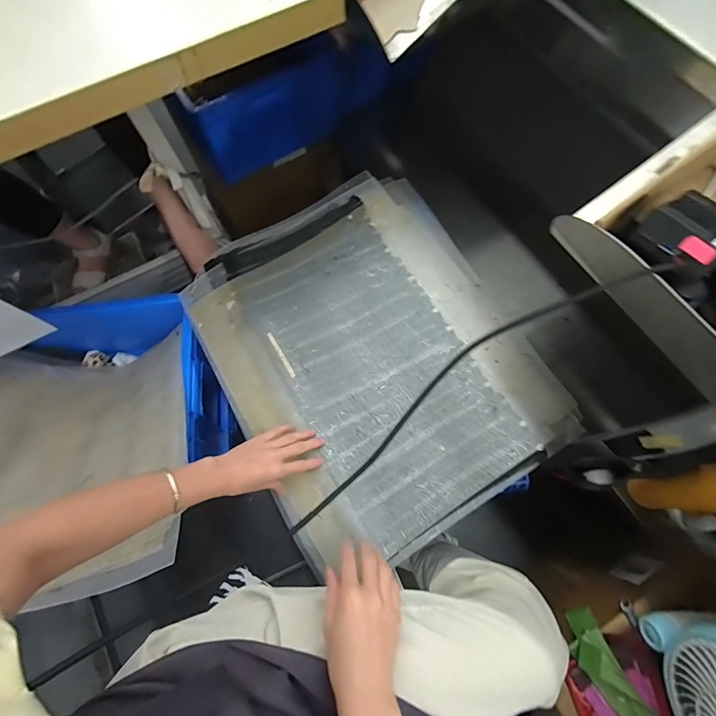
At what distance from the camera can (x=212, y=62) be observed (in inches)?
18.15

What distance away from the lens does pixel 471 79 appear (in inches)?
44.33

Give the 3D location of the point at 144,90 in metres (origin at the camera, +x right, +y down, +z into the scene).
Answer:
(-0.259, -0.324, 0.448)

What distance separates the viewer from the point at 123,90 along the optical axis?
43.8 centimetres

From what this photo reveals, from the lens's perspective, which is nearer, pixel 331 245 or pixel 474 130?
pixel 331 245

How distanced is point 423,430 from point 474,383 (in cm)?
11.5

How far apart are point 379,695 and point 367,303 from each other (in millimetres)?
529

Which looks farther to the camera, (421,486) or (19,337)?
(19,337)

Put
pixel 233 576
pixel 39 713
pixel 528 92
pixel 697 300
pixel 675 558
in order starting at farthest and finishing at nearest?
pixel 528 92
pixel 675 558
pixel 233 576
pixel 697 300
pixel 39 713

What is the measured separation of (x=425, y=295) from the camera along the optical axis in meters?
0.666

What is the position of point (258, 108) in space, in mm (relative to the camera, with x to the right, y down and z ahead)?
(-235, -588, 871)

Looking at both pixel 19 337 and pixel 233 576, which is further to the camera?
pixel 19 337

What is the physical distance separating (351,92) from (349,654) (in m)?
1.201

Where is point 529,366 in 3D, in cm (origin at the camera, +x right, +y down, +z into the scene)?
(28.3, 1.5, 61.0)

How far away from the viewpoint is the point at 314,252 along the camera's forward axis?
724 mm

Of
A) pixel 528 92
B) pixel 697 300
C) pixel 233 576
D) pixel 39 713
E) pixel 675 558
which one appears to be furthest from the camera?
pixel 528 92

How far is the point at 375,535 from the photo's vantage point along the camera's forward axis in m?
0.548

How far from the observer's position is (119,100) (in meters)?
0.444

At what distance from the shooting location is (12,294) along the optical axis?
0.903m

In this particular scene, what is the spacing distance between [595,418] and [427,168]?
38.20 inches

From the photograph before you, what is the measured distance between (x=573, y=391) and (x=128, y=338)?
1.020 meters

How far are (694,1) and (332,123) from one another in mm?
2034

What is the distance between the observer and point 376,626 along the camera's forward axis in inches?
13.78
